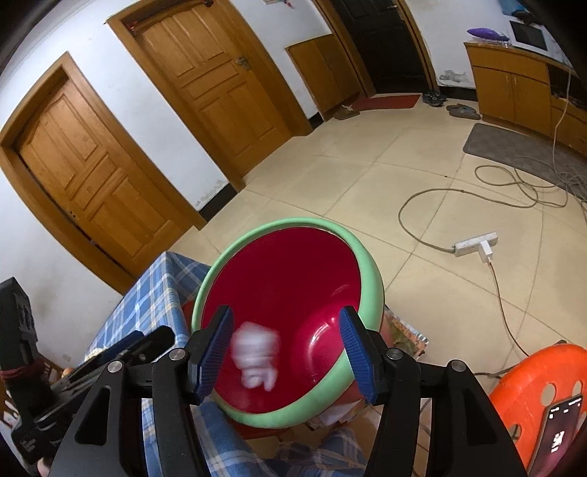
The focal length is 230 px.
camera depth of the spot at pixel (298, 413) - 13 cm
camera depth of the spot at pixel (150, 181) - 152 cm
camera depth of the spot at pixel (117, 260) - 163 cm
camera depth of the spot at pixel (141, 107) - 110 cm
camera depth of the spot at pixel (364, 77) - 189 cm
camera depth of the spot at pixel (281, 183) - 156 cm
